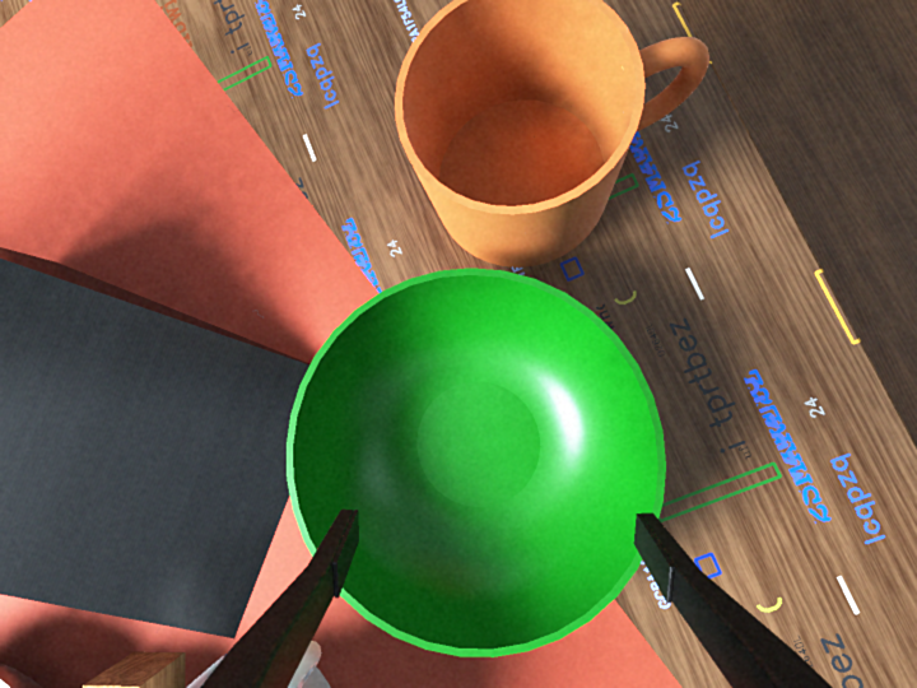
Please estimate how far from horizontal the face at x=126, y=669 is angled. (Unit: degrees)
90 degrees.

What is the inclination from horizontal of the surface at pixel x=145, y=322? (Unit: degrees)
25 degrees.

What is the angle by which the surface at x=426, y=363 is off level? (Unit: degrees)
33 degrees.

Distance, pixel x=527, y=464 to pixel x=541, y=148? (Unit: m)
0.161 metres.

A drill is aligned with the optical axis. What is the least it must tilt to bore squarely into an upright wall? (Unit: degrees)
80 degrees.

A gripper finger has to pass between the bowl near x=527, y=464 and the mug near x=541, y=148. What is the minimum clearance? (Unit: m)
0.014 metres.

